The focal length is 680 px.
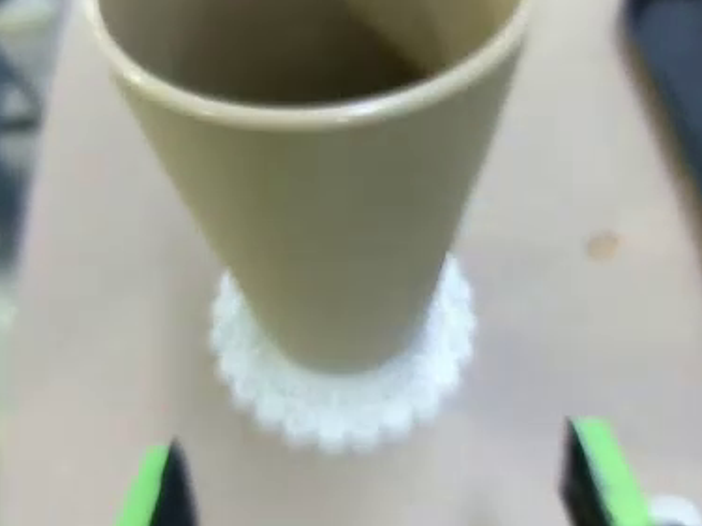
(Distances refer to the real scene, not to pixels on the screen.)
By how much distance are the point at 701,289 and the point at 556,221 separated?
0.067 metres

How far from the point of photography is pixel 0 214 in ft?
3.439

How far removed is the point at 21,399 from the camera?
0.236 m

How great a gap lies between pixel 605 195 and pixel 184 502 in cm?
21.8

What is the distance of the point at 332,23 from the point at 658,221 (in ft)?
0.556

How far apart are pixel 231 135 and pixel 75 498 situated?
179 mm

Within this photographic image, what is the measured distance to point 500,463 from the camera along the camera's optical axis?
0.226 m

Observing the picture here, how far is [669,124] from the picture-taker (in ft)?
0.926

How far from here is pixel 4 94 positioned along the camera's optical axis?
1.019 metres

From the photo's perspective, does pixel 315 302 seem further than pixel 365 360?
No

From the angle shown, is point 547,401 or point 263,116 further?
point 547,401

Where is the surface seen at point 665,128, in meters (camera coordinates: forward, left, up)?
(0.289, -0.146, 0.060)

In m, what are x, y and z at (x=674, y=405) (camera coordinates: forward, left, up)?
(0.232, -0.121, -0.054)

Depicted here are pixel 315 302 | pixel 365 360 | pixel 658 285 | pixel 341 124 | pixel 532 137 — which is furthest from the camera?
pixel 532 137

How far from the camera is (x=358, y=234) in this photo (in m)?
0.129

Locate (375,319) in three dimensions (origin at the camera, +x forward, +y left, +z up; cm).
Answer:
(18.1, -0.7, -1.5)

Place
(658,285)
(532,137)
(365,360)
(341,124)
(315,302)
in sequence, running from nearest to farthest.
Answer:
1. (341,124)
2. (315,302)
3. (365,360)
4. (658,285)
5. (532,137)

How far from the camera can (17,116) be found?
1193 mm

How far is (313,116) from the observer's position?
94mm

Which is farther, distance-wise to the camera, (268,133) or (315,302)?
(315,302)

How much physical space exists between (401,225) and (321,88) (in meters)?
0.080

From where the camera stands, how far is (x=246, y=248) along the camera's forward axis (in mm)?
141

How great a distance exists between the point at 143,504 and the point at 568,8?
1.044ft
